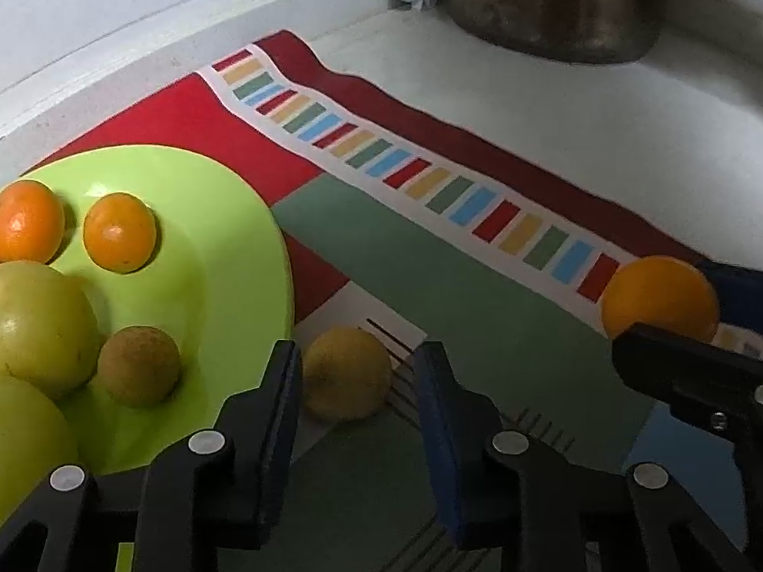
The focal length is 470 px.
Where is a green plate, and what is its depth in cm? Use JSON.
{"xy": [217, 205], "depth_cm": 18.5}
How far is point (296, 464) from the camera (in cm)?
12.7
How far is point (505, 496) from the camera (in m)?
0.07
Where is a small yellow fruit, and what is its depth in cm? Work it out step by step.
Pixel: (348, 371)
Opposite edges: (346, 326), (348, 422)
Apparent span = √((348 - 346)² + (422 - 326)²) = 96 px
Actual span ≈ 2.8 cm
Distance from the camera = focal length × actual span / apparent span = 470 × 2.8 / 96 = 13.7 cm
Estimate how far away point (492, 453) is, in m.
0.07
